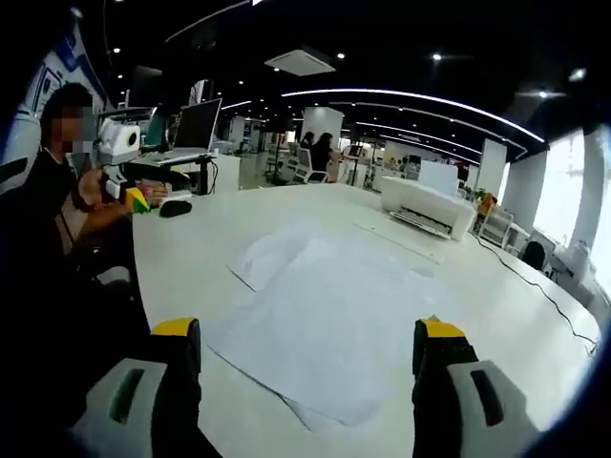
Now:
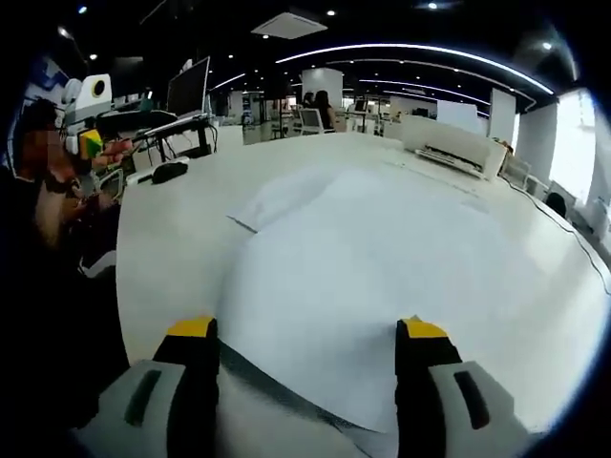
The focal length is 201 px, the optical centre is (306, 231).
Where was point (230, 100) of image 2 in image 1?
[232, 124]
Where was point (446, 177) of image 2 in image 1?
[410, 241]
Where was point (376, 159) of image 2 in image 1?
[351, 222]
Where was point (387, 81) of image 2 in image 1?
[384, 126]
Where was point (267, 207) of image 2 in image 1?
[256, 264]
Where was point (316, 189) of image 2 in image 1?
[293, 252]
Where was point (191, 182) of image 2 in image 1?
[194, 222]
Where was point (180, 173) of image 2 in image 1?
[185, 211]
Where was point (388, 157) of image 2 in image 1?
[362, 219]
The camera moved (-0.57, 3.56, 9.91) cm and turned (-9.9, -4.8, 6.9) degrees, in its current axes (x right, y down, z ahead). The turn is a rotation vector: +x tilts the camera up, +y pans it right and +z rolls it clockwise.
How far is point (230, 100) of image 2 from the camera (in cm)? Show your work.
Match in image 1: (232, 124)
Lens distortion: too large to triangulate
Depth ≈ 436.6 cm
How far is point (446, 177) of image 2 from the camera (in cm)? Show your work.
Match in image 1: (410, 241)
Lens distortion: too large to triangulate
Depth ≈ 39.7 cm
